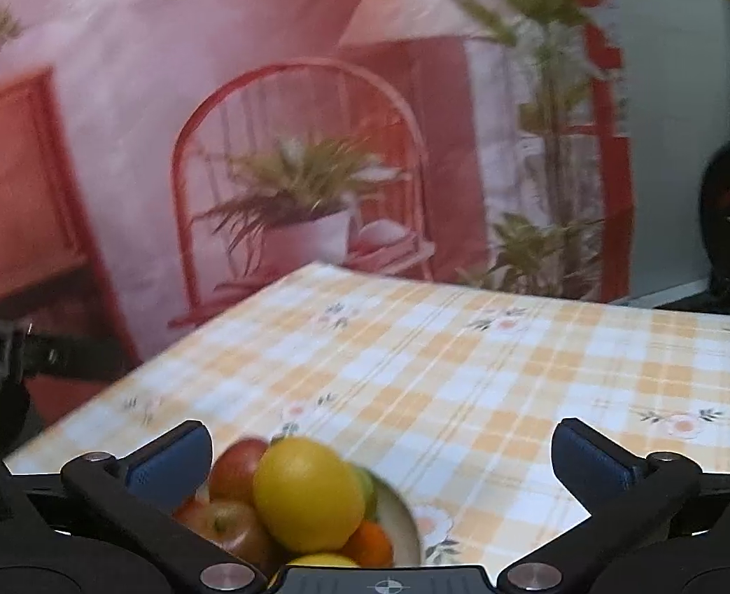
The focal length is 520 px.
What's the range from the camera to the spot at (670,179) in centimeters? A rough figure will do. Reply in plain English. 135 centimeters.
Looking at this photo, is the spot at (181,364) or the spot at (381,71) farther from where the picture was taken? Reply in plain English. The spot at (381,71), by depth.
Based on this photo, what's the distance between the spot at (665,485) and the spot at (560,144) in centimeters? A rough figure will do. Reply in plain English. 97 centimeters or so.
